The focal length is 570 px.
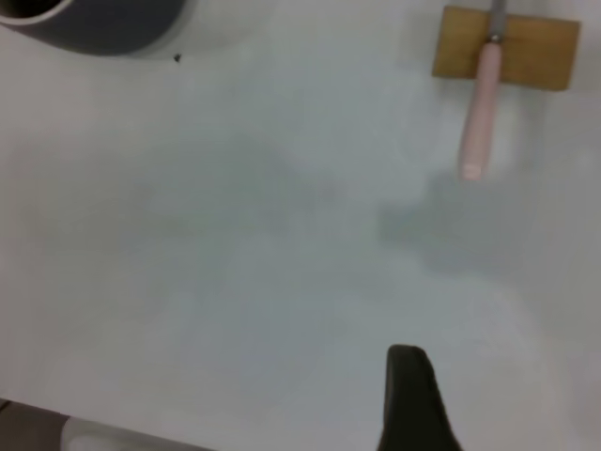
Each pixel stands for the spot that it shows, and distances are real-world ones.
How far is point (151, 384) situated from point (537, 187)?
259 mm

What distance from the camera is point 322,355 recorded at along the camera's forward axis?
342 mm

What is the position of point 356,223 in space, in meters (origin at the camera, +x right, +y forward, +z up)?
(0.034, 0.324, 0.004)

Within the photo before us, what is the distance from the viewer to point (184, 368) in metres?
0.36

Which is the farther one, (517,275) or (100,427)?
(100,427)

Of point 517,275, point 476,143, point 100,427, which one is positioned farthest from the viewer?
point 100,427

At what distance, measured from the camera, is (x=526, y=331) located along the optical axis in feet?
1.03

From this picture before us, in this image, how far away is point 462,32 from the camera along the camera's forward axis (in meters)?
0.28

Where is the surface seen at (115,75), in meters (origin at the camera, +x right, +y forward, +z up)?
(-0.106, 0.338, 0.091)

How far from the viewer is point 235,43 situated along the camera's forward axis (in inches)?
12.67

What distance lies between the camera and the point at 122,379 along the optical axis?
371 millimetres

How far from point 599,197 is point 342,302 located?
0.15 m

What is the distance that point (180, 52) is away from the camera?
0.33 m

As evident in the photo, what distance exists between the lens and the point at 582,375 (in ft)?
1.03

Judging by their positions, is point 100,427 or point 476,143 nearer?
point 476,143

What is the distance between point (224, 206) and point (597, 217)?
0.20 meters

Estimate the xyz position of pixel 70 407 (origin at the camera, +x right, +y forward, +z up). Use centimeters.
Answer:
(-14.9, 38.3, -11.8)

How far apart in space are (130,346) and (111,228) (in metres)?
0.08

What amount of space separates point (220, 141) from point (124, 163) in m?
0.06

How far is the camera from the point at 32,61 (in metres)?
0.35

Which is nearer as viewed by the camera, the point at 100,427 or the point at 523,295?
the point at 523,295

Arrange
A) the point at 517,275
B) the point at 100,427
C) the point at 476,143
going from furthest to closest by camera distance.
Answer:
1. the point at 100,427
2. the point at 517,275
3. the point at 476,143

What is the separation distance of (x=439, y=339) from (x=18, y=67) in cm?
29.8
